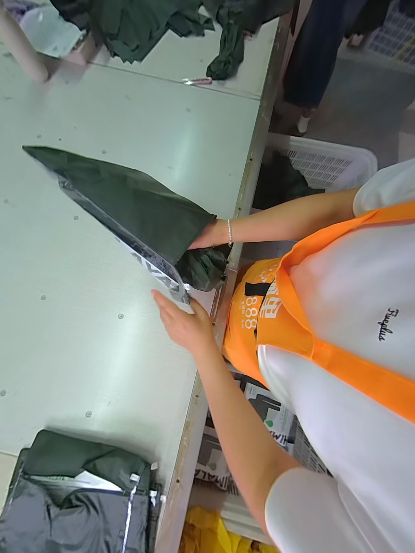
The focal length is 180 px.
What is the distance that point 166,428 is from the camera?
1.435 ft

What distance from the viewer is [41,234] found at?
0.52 meters

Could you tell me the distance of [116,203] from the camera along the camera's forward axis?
262mm

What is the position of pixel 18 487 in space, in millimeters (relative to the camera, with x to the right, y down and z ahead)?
(-408, 457, 388)

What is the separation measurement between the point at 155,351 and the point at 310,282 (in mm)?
422

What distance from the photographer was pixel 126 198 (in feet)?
0.87

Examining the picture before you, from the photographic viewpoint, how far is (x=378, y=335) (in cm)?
14.2

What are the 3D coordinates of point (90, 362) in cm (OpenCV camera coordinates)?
(-30.7, 22.6, 47.2)

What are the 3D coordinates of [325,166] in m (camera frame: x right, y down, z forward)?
(0.849, -0.794, 1.294)

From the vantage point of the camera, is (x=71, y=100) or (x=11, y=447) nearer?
(x=11, y=447)

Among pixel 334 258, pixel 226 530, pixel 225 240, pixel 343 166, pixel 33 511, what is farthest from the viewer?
pixel 343 166

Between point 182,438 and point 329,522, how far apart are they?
0.38m

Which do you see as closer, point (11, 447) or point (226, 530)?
point (11, 447)

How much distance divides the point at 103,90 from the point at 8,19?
0.24 m

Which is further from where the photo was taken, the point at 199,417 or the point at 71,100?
the point at 71,100

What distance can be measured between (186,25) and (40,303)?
1130 mm

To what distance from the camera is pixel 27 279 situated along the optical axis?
0.50m

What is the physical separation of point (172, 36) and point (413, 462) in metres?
1.17

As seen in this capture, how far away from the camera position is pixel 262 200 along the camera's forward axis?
1.39 metres

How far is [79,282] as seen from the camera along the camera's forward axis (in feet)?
1.66

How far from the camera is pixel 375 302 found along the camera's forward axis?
0.507ft

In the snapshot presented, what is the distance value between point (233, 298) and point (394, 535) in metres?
0.37

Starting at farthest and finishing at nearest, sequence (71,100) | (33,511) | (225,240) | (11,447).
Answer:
(71,100) > (11,447) > (33,511) > (225,240)
